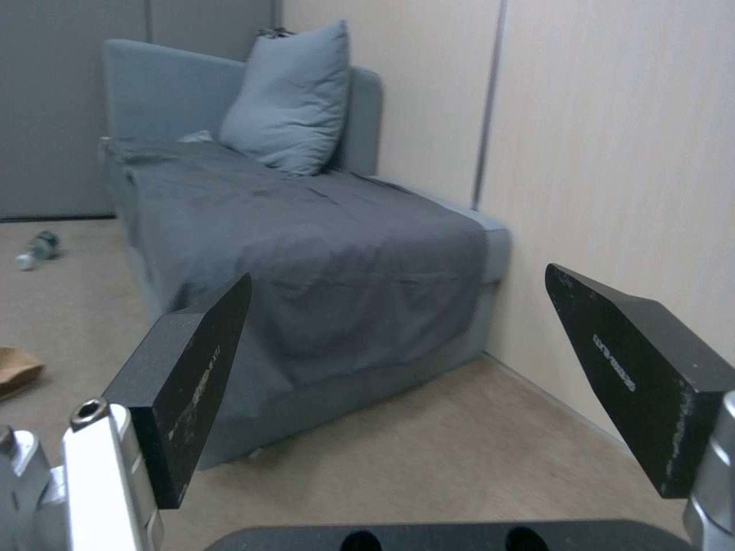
[request] Which is at a greater distance from the camera, the small bottle at pixel (37, 249) or the spot at pixel (260, 61)?
[reply] the spot at pixel (260, 61)
[request] Looking at this photo, what's the depth of the grey sofa at pixel (306, 252)? Report lengths in centimetres.
[reply] 64.7cm
[request] From the camera's point of view, which is nearer: the spot at pixel (180, 209) or the spot at pixel (175, 27)?
[reply] the spot at pixel (180, 209)
[request] Compared with the spot at pixel (62, 357), is the spot at pixel (37, 181) farther from the camera?
[reply] yes
[request] what depth is the spot at pixel (484, 226) at
Report lengths in centimetres.
[reply] 95.5cm
